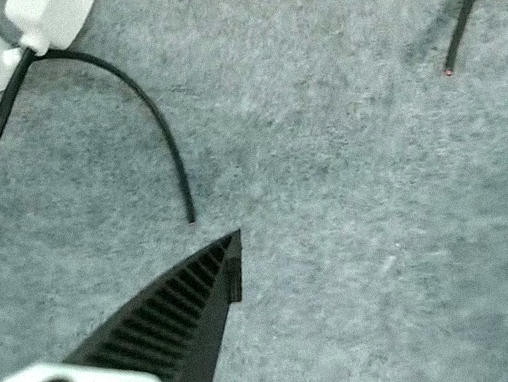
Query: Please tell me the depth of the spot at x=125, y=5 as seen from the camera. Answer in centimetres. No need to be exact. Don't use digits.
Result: Twenty-two centimetres
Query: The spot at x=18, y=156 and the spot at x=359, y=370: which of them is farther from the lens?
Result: The spot at x=18, y=156
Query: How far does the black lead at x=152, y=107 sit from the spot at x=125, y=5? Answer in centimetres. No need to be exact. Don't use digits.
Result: Six centimetres
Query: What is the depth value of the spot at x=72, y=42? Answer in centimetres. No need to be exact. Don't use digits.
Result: Twenty-two centimetres
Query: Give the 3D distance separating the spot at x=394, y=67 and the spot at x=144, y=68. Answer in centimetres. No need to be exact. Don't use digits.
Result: Twelve centimetres
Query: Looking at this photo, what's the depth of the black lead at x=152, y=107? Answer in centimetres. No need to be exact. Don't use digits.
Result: Twenty centimetres
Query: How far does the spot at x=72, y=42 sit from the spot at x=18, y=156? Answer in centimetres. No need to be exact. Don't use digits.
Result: Six centimetres
